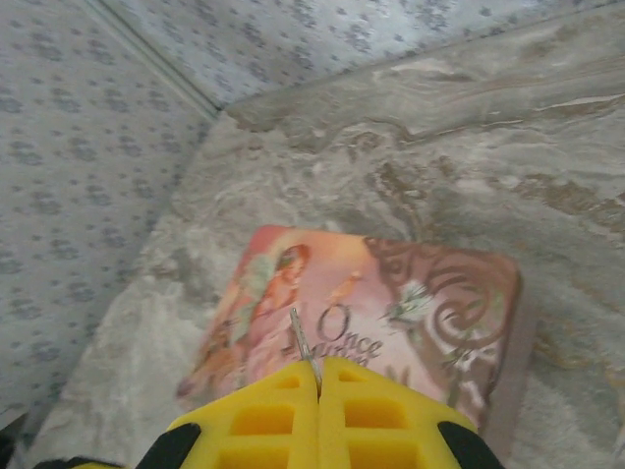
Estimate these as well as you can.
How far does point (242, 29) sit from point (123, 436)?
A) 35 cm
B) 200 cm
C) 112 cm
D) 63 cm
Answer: D
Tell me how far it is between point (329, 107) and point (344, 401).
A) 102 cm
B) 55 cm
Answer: B
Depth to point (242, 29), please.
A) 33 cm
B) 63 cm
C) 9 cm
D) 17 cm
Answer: B
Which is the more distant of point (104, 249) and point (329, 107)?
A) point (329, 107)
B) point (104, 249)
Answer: B
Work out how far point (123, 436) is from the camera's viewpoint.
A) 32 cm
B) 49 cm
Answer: B
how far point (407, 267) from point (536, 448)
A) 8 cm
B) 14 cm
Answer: B
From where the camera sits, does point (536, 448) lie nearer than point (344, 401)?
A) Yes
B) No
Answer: B
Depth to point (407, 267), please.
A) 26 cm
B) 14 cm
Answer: A
